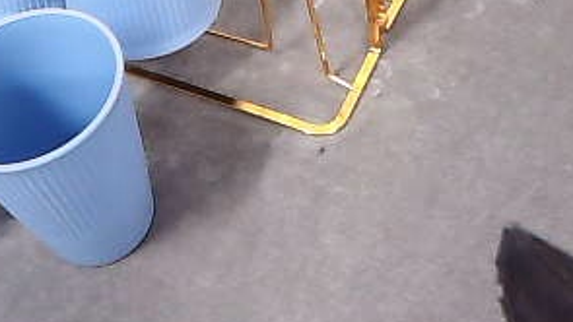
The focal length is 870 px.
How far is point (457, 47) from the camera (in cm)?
45.0
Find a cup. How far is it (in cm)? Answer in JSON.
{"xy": [32, 111], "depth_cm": 40.0}
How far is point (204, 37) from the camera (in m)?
0.493
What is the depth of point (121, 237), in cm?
39.9
